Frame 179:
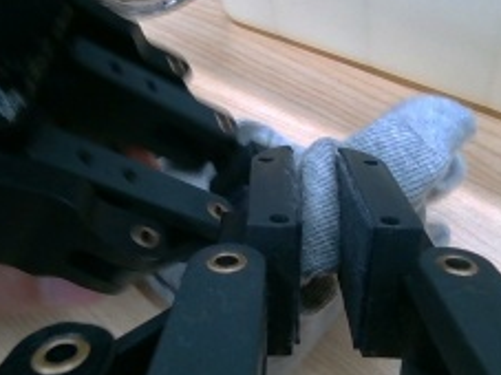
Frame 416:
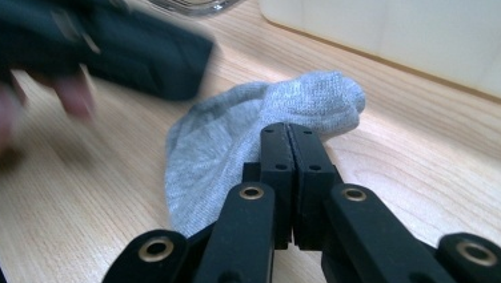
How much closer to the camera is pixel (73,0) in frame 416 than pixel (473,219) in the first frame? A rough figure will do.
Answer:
5 cm
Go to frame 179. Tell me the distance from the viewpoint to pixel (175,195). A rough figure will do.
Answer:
11 cm
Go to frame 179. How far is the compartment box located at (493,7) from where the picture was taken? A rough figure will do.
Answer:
16 cm
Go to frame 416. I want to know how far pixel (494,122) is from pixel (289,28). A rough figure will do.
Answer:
15 cm
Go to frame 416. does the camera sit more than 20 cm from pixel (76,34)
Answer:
no
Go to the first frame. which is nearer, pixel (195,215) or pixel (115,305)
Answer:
pixel (195,215)
